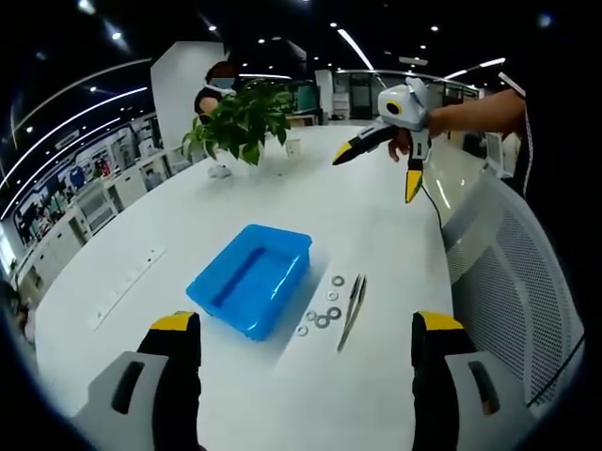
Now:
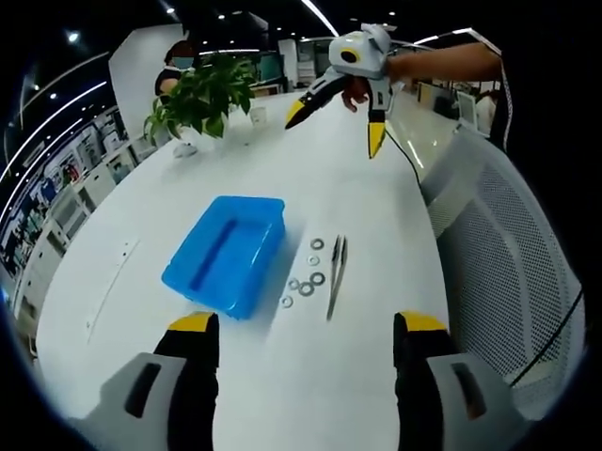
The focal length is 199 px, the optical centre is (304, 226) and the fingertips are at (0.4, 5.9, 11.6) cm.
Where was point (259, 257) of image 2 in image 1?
[282, 287]
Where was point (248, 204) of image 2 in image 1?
[278, 235]
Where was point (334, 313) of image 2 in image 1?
[345, 346]
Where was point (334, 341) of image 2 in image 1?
[342, 372]
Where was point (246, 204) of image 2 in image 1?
[276, 235]
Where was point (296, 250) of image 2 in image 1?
[317, 284]
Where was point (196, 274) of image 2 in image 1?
[219, 293]
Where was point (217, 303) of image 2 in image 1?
[237, 322]
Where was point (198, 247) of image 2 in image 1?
[225, 268]
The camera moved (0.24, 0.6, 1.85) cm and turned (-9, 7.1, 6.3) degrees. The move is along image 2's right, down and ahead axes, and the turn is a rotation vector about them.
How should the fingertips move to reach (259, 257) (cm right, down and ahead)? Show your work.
Same point in image 1: (282, 287)
Lens distortion: small
With the camera's turn undone = (282, 287) rotated by (9, -7.1, -6.3) degrees = (263, 258)
Disparity in x = 263 − 259 = 4 px, too small to triangulate
Depth ≈ 22.1 cm
Right of the camera ≈ -5.2 cm
Down from the camera ≈ 3.6 cm
Offset = (right, down, depth) − fingertips = (-5.2, 3.6, 22.1) − (0.4, 5.9, 11.6) = (-5.6, -2.3, 10.5) cm
Would the fingertips close on that exact spot? no
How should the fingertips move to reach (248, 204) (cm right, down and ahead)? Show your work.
Same point in image 1: (278, 235)
Lens distortion: small
With the camera's turn undone = (278, 235) rotated by (9, -7.1, -6.3) degrees = (252, 208)
Disparity in x = 252 − 248 = 4 px, too small to triangulate
Depth ≈ 29.2 cm
Right of the camera ≈ -8.5 cm
Down from the camera ≈ -3.3 cm
Offset = (right, down, depth) − fingertips = (-8.5, -3.3, 29.2) − (0.4, 5.9, 11.6) = (-8.9, -9.2, 17.6) cm
Would the fingertips close on that exact spot? no
